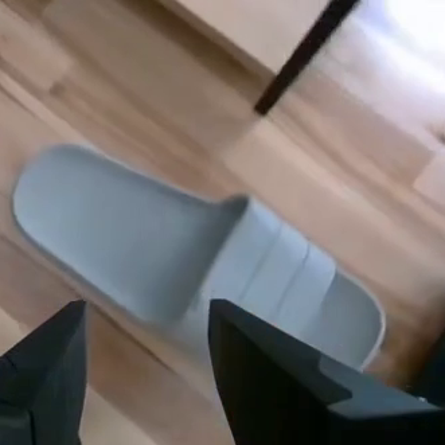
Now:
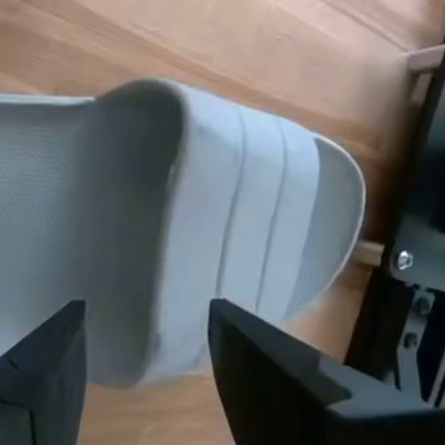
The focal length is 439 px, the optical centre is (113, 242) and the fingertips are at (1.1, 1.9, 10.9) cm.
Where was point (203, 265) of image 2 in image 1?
[231, 285]
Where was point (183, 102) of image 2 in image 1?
[249, 202]
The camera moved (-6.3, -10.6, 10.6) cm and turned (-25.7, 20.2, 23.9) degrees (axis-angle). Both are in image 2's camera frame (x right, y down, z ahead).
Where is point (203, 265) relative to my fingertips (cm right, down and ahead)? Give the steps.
In image 1: (231, 285)
Lens distortion: small
Without the rotation = (231, 285) rotated by (25.7, -20.2, -23.9) degrees = (43, 65)
Parallax in y = 65 - 265 = -200 px
Pixels from centre = 65 - 242 = -177 px
Depth = (focal length × move down - pixels from centre × move ahead) / parallax = (439 × (-10.6) - (-177) × 10.6) / (-200) = (-4653.4 - (-1876.2)) / (-200) = -2777.2 / (-200) = 13.9 cm
Right of the camera = (x - centre x) × depth / focal length = (203 - 113) × 13.9 / 439 = 2.8 cm
Down from the camera = (y - centre y) × depth / focal length = (265 - 242) × 13.9 / 439 = 0.7 cm
From the fingertips = (right, down, depth) - fingertips = (2.8, 0.7, 13.9) - (1.1, 1.9, 10.9) = (1.7, -1.2, 3.0) cm
Between the fingers? no
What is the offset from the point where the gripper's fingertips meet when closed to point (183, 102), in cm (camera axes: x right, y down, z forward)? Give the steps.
In image 1: (249, 202)
Lens distortion: small
Without the rotation = (249, 202) rotated by (25.7, -20.2, -23.9) degrees = (24, -39)
Parallax in x = 24 - 183 = -159 px
Pixels from centre = 24 - 113 = -89 px
Depth = (focal length × move right - pixels from centre × move ahead) / parallax = (439 × (-6.3) - (-89) × 10.6) / (-159) = (-2765.7 - (-943.4)) / (-159) = -1822.3 / (-159) = 11.5 cm
Right of the camera = (x - centre x) × depth / focal length = (183 - 113) × 11.5 / 439 = 1.8 cm
Down from the camera = (y - centre y) × depth / focal length = (102 - 242) × 11.5 / 439 = -3.7 cm
From the fingertips = (right, down, depth) - fingertips = (1.8, -3.7, 11.5) - (1.1, 1.9, 10.9) = (0.7, -5.6, 0.6) cm
Between the fingers? no
